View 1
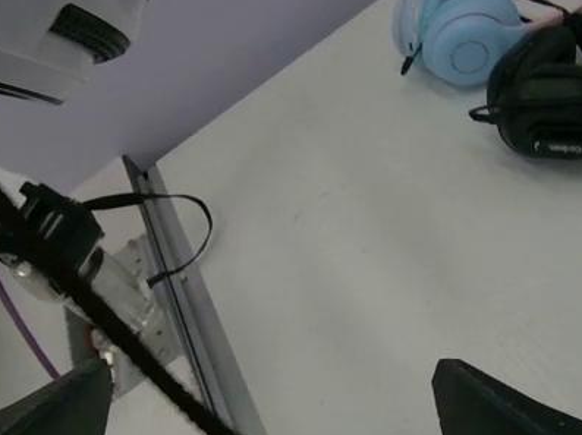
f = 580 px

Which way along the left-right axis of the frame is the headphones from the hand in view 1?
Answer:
Right
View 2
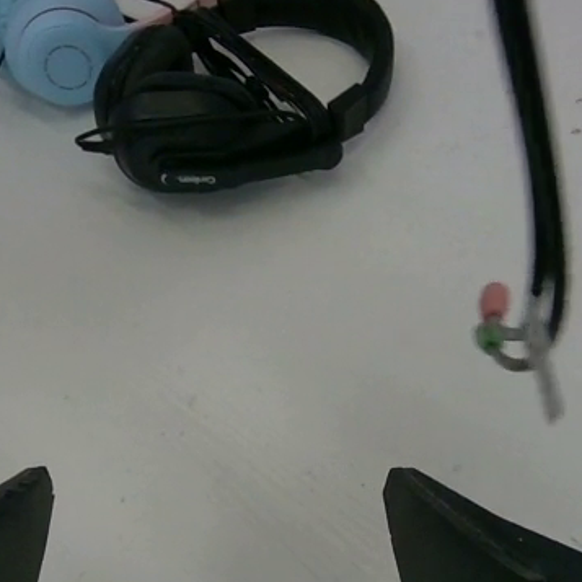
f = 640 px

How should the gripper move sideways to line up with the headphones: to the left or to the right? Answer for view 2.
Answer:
Left
